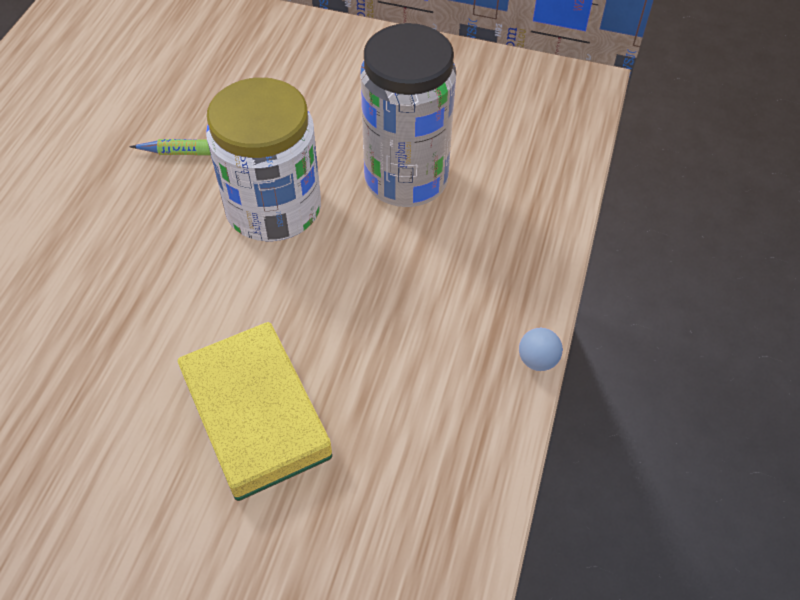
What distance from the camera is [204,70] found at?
0.851 meters

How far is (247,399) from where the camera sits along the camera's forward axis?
0.615m

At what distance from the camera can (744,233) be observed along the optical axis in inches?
63.72

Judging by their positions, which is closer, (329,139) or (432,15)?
(329,139)

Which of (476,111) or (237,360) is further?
(476,111)

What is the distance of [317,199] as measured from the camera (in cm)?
72.5

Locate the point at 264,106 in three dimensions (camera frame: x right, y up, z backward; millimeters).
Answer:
(-103, 147, -658)

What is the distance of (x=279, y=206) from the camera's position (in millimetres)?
689

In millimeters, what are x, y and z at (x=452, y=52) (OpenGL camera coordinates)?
(40, 187, -653)

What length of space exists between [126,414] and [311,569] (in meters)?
0.182

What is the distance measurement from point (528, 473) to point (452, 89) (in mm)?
294

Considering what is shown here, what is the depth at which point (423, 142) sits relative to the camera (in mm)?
684

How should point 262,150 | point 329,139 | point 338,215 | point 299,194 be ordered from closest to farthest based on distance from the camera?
point 262,150, point 299,194, point 338,215, point 329,139

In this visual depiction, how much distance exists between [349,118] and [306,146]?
162 mm

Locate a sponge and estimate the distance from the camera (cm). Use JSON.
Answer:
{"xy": [255, 410], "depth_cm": 61.0}

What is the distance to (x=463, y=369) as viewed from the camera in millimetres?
660

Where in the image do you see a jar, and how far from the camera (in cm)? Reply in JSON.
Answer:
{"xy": [264, 158], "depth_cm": 64.9}

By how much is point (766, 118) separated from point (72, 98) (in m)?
1.456

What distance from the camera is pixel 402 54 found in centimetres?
65.1
